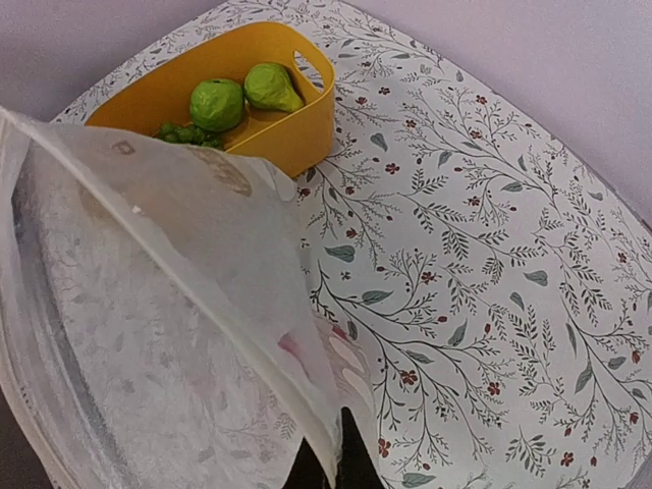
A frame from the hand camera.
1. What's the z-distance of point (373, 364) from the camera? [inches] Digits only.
13
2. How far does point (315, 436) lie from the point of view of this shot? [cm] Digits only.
7
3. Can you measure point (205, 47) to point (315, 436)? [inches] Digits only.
18
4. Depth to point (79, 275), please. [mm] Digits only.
404
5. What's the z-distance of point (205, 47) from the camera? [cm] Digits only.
39
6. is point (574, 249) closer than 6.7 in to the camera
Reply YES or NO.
NO
